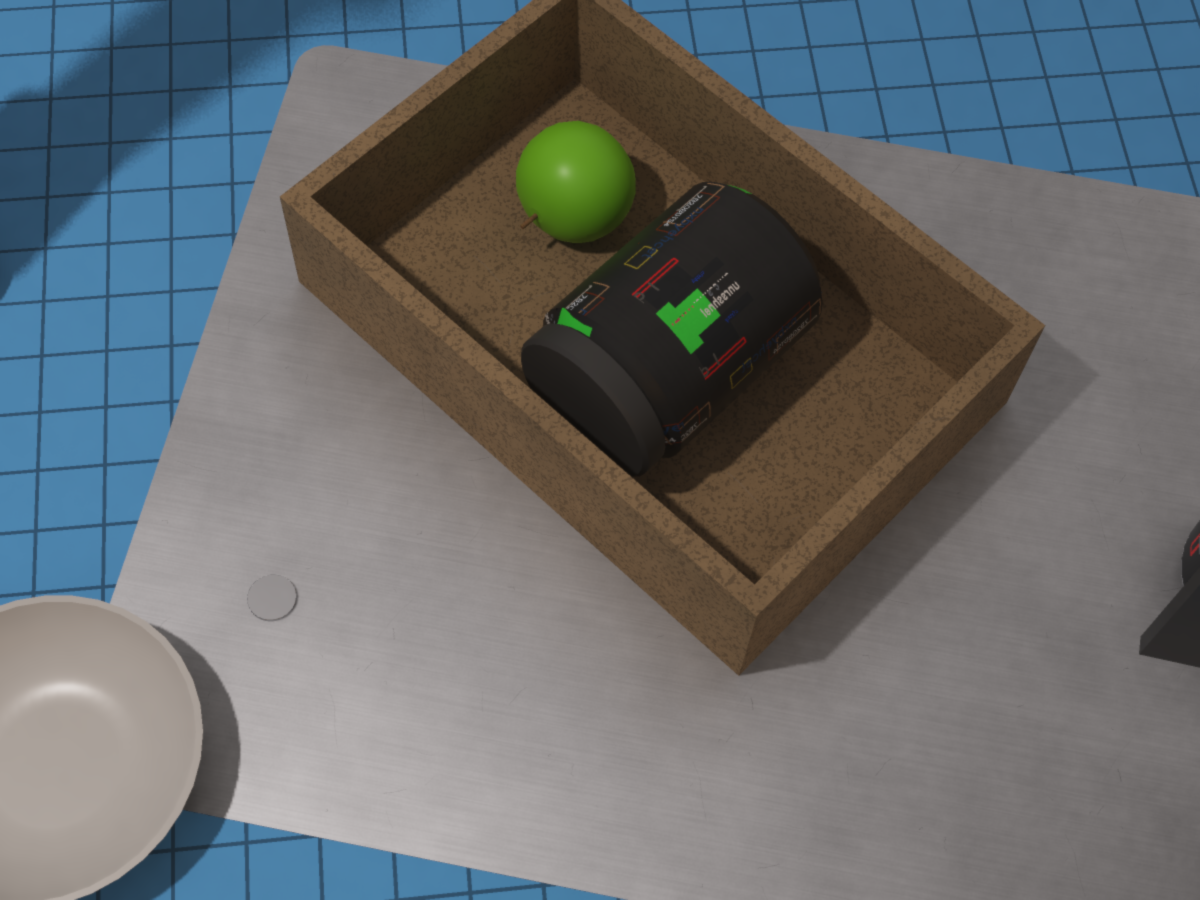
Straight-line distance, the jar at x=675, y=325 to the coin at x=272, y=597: 22.5 centimeters.
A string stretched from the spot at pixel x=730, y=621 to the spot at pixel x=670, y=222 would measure 18.9 centimeters.
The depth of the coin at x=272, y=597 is 81.9 centimeters.
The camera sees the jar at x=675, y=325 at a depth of 79.0 centimeters.
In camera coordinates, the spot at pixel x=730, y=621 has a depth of 77.1 centimeters.
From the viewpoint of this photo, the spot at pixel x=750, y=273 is 80.5 centimeters away.
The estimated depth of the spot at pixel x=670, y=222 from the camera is 82.2 centimeters.
